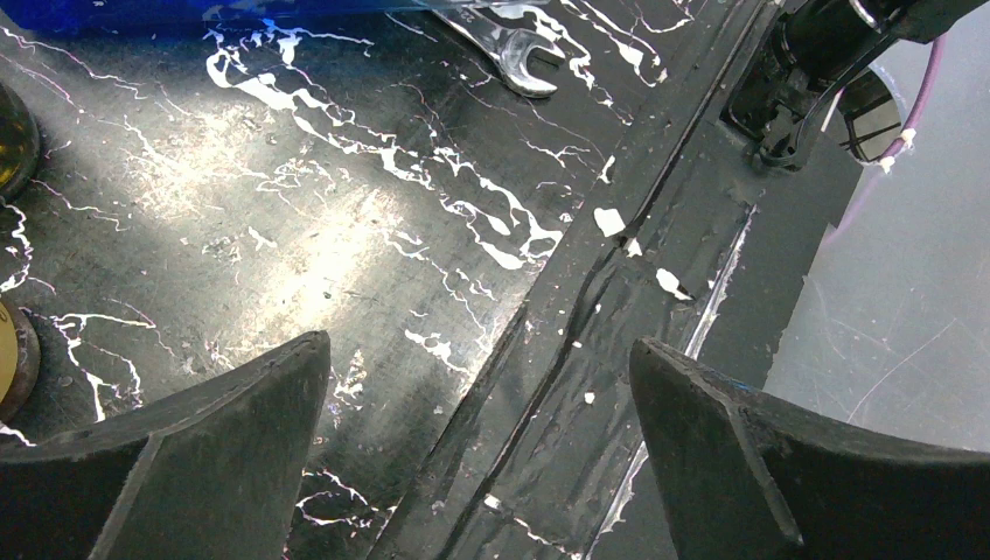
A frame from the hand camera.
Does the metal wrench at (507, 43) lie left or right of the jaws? right
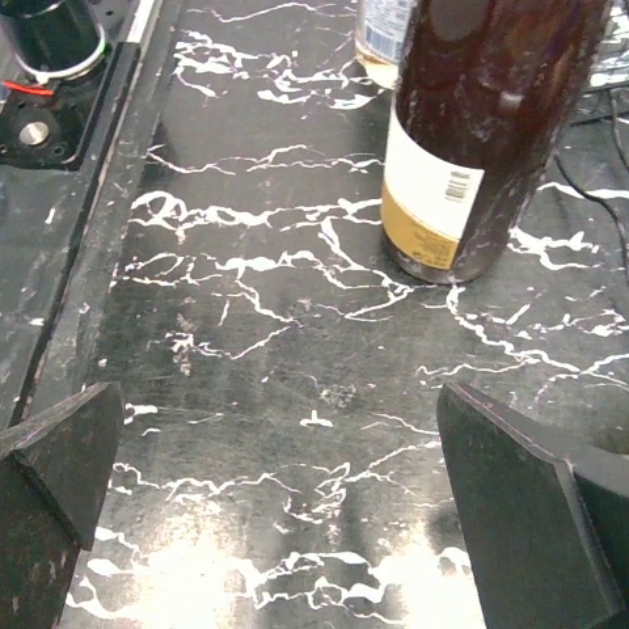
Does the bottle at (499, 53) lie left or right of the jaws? right
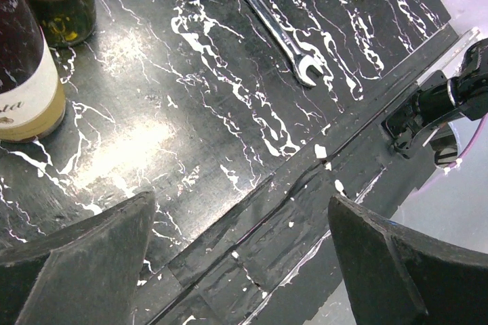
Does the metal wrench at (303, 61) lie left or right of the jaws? right
